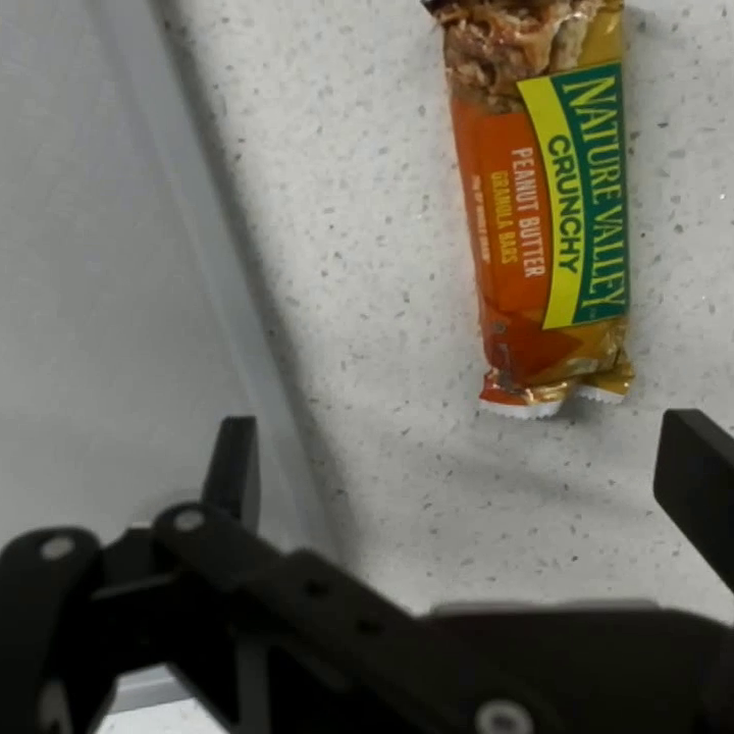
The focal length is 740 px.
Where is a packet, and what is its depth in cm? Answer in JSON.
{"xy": [531, 49], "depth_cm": 17.9}
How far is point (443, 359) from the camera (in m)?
0.240
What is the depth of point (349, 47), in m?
0.203
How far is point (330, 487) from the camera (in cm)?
26.0
